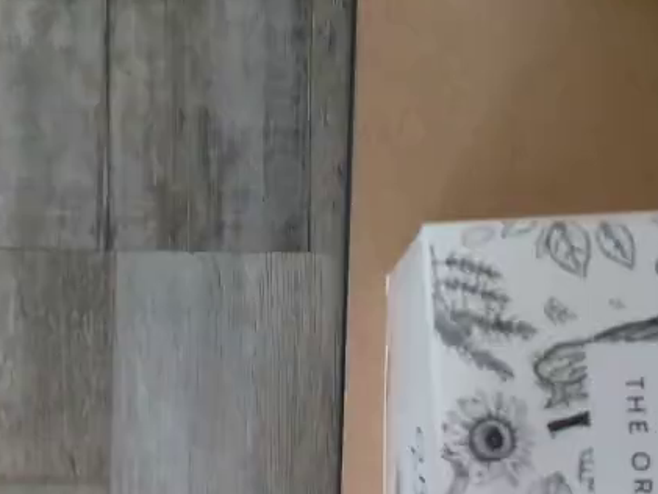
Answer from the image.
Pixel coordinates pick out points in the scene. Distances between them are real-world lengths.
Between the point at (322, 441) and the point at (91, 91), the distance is 18.0 centimetres.
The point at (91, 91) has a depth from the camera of 41.6 centimetres.
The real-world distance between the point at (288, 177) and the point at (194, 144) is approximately 4.3 centimetres.
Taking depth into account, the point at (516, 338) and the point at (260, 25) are 29.8 centimetres apart.
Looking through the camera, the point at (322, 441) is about 40.4 centimetres away.
